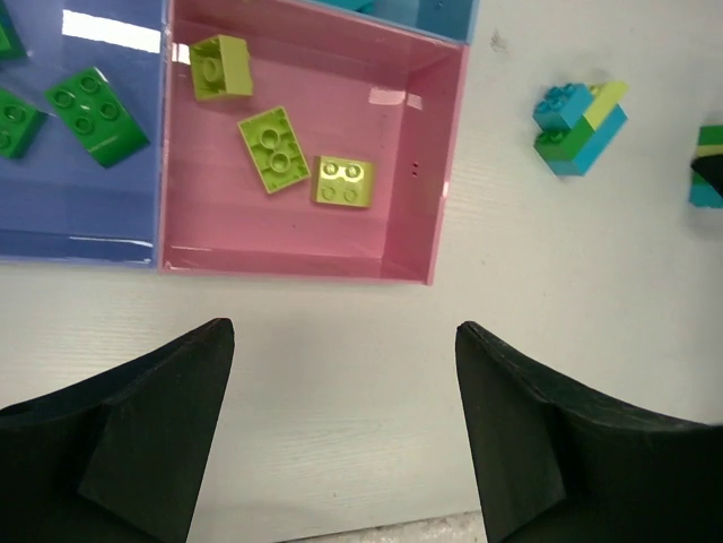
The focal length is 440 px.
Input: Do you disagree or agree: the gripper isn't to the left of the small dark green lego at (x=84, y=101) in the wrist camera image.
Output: agree
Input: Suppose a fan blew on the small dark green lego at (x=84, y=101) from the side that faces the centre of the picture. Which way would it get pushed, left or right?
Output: left
